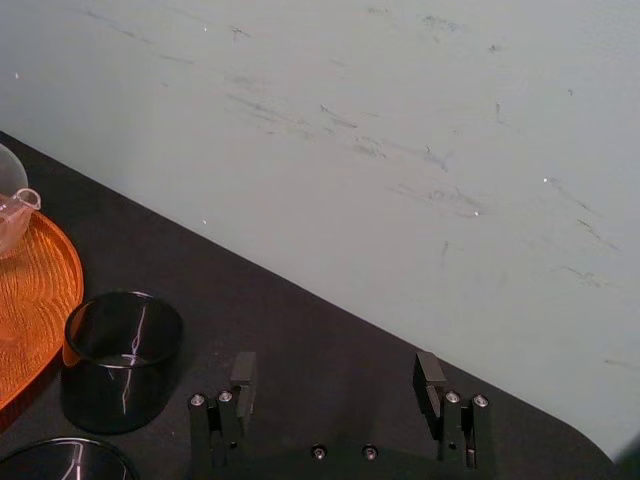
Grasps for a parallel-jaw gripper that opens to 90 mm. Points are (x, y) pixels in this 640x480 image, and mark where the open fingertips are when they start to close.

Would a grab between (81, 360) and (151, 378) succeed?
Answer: No

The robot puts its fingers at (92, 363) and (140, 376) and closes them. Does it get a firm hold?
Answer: No

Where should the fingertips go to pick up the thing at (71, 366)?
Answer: [[39, 358], [193, 366]]

